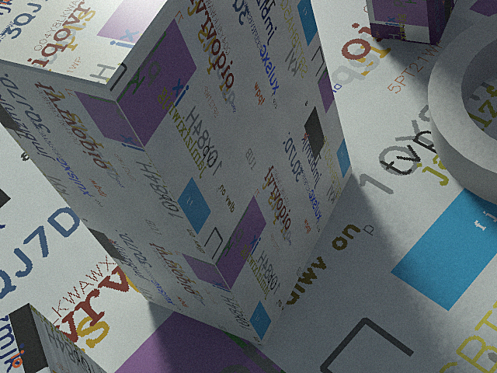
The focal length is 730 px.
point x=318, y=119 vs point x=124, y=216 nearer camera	point x=124, y=216
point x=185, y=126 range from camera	22 cm
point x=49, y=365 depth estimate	25 cm
